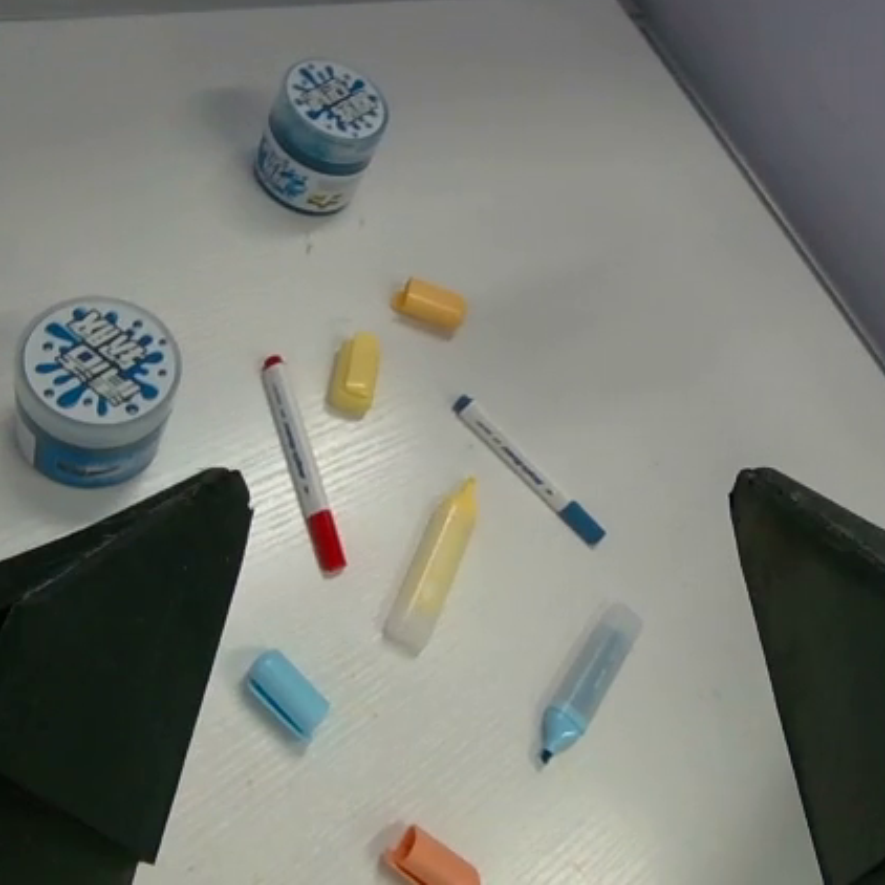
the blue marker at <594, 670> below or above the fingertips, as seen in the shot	below
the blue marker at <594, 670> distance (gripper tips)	0.346 metres
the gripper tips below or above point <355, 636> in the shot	above
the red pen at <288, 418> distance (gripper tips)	0.316 metres
